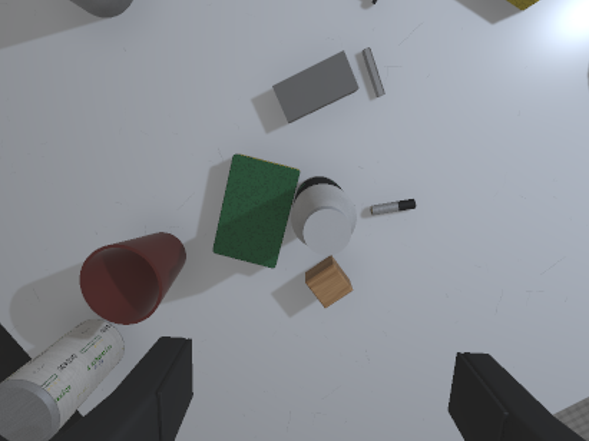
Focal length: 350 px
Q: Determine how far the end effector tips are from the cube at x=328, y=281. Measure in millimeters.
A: roughly 250 mm
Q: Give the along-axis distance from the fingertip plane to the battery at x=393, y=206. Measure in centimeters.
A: roughly 26.4 cm
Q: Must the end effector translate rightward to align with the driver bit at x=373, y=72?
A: yes
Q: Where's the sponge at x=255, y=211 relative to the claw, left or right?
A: left
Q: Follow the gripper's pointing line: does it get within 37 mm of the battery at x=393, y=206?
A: no
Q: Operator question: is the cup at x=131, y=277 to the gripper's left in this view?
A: yes
